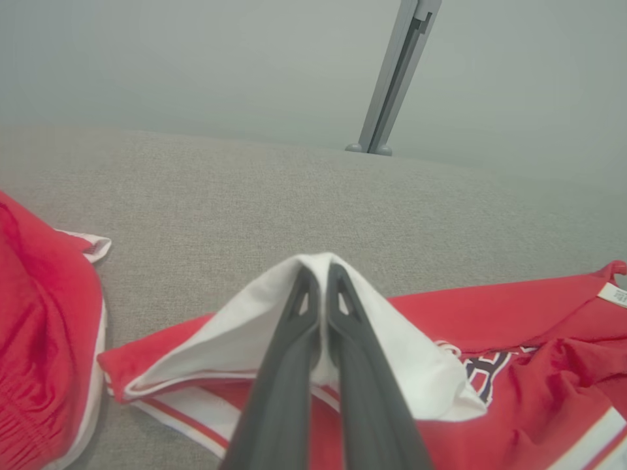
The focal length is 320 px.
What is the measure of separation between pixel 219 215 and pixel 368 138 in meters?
0.522

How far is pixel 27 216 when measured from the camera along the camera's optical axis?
0.194 m

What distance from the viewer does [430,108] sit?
2.239 ft

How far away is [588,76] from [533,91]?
129 mm

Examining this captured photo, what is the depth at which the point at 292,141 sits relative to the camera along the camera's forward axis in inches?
26.80

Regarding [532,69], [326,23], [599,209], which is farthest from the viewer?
[532,69]

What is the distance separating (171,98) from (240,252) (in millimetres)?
486

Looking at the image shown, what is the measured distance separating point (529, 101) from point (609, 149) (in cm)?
33.7

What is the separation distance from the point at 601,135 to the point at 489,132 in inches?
12.91

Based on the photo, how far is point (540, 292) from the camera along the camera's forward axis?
24.0 centimetres

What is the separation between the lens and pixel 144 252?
223 millimetres

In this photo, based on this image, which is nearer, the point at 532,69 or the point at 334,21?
the point at 334,21

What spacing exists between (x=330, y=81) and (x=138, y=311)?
0.556 m

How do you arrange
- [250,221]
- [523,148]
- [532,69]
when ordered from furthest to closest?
[523,148] > [532,69] > [250,221]

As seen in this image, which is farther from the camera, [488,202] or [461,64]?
[461,64]

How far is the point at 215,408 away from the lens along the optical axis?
0.157m

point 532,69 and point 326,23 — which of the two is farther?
point 532,69

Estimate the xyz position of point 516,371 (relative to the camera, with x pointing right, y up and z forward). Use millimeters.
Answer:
(128, -87, 189)

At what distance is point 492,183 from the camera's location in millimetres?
430

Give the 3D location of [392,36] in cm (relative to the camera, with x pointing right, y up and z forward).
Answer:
(14.4, 35.9, 57.9)

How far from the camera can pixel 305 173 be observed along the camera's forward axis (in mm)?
347

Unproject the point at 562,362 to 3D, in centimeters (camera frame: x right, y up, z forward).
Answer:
(16.5, -8.5, 19.6)

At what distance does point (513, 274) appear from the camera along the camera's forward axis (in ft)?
0.943
